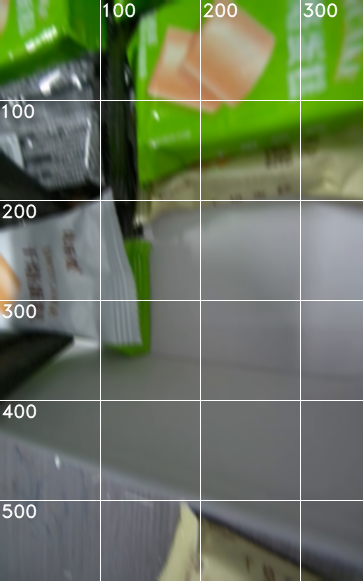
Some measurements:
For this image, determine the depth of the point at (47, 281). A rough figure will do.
The point at (47, 281) sits about 7 centimeters away.
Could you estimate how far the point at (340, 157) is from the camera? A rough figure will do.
About 7 centimeters from the camera.
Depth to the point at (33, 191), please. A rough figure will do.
Depth: 7 centimeters.
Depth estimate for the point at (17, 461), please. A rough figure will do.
Roughly 14 centimeters from the viewpoint.
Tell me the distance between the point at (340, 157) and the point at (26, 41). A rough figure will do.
I get 11 centimeters.
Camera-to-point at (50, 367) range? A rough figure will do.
9 centimeters or so.
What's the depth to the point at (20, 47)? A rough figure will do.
Approximately 8 centimeters.
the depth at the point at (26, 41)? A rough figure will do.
Depth: 8 centimeters.
